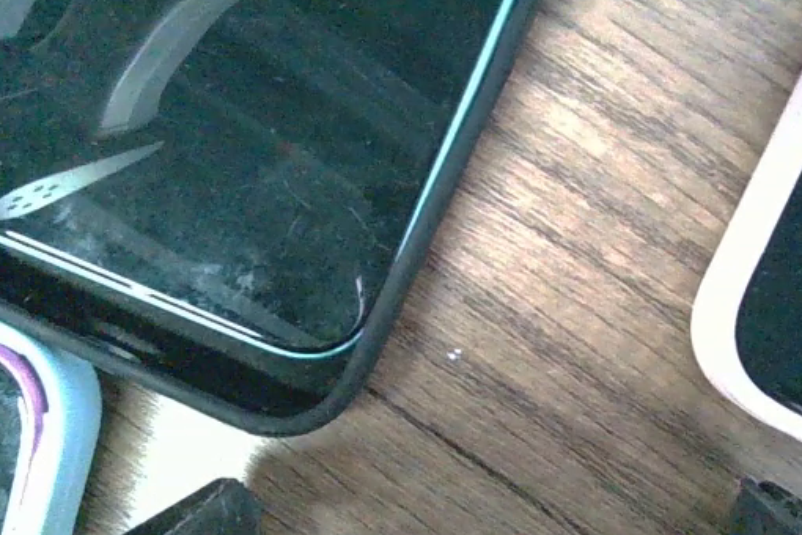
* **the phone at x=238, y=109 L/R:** left
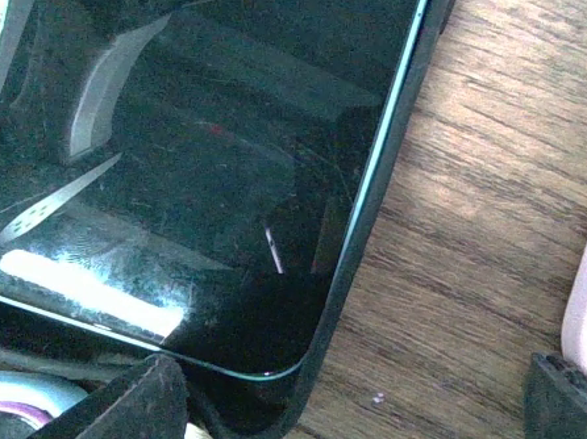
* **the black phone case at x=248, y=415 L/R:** left
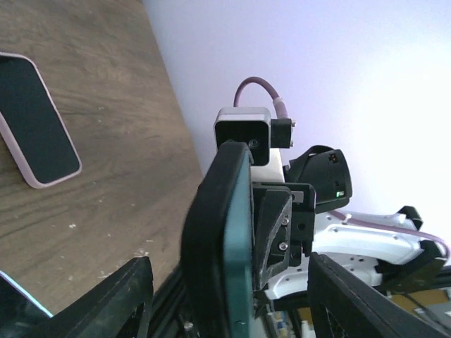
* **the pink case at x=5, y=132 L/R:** left
